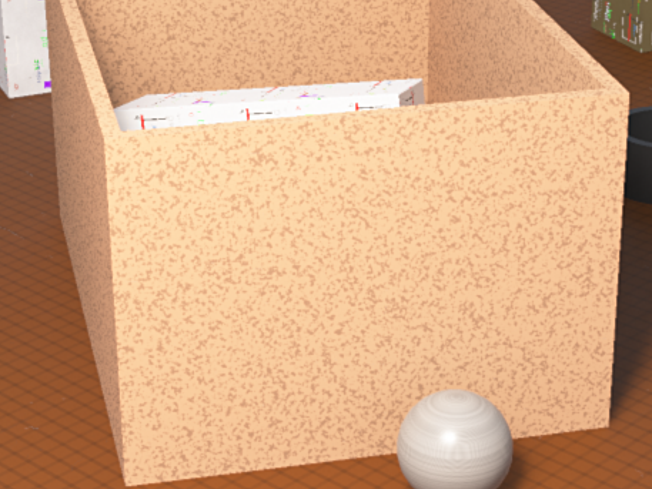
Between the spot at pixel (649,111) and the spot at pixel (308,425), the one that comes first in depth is the spot at pixel (308,425).
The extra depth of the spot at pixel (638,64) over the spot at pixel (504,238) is 0.667 m.
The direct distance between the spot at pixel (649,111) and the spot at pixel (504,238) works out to 0.469 m.
